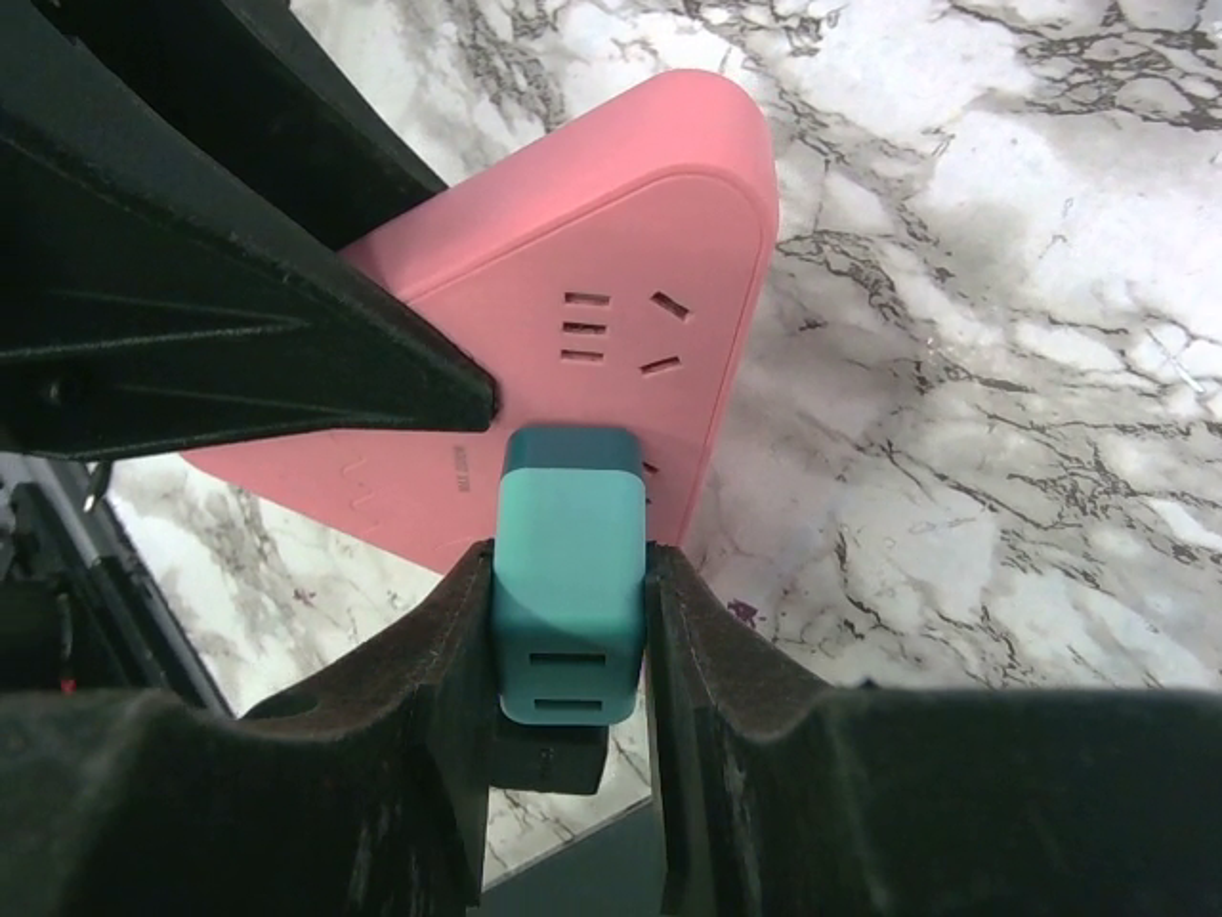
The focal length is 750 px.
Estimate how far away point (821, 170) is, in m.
0.212
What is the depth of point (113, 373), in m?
0.127
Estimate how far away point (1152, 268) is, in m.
0.172
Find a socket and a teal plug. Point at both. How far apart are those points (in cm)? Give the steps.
Socket: at (596, 266), depth ≈ 11.9 cm
Teal plug: at (569, 514), depth ≈ 13.0 cm
Gap in the image plane ≈ 4.1 cm
Depth gap = 13.0 - 11.9 = 1.1 cm
Distance = √(gap in the image plane² + depth gap²) = √(4.1² + 1.1²) = 4.2 cm
